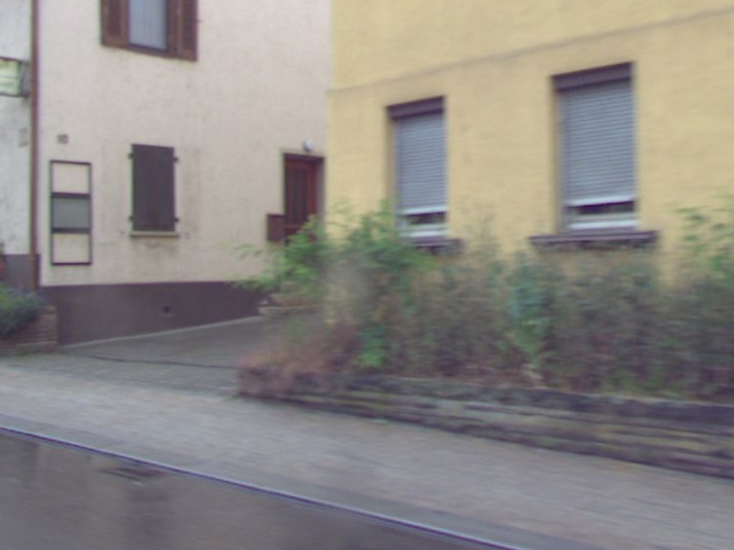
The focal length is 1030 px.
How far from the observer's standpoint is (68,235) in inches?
571

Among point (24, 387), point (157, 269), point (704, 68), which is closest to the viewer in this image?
point (704, 68)

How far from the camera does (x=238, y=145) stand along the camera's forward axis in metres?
16.8

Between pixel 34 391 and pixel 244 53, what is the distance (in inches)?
306

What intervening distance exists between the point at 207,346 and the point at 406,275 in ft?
21.1

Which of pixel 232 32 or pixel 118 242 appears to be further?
pixel 232 32

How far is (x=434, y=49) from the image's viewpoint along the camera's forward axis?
947 centimetres

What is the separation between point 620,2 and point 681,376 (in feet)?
9.67

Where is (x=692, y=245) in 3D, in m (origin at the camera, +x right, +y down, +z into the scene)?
(2.38, -0.21, 7.38)

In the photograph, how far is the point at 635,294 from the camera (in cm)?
759

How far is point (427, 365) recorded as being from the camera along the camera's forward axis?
858 centimetres

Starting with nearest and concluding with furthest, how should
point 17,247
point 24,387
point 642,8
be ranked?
point 642,8, point 24,387, point 17,247

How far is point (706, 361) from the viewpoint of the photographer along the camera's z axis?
21.9ft

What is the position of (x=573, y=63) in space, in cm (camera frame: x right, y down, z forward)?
(168, -167, 816)

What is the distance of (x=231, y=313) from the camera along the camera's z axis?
16.7m

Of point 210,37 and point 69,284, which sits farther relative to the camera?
point 210,37

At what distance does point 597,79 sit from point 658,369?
2.38 metres

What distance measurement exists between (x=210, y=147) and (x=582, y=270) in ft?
31.3

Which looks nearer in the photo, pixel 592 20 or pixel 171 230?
pixel 592 20

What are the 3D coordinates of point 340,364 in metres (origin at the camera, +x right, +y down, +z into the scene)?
(-0.22, 0.77, 9.29)

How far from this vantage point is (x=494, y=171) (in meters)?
8.86

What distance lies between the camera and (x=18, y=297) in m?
13.8

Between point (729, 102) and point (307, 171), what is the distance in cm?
1178
